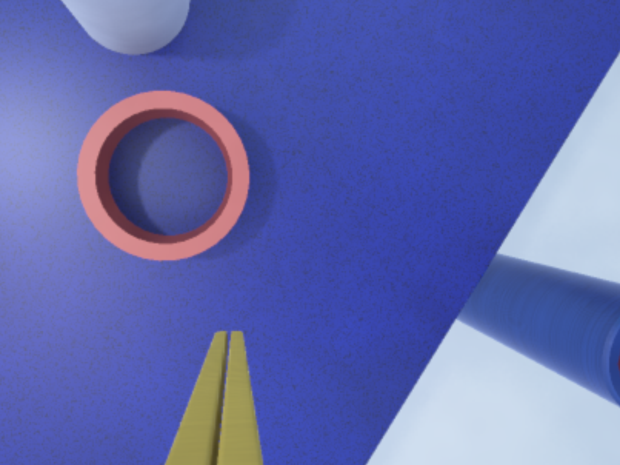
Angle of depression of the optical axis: 77°
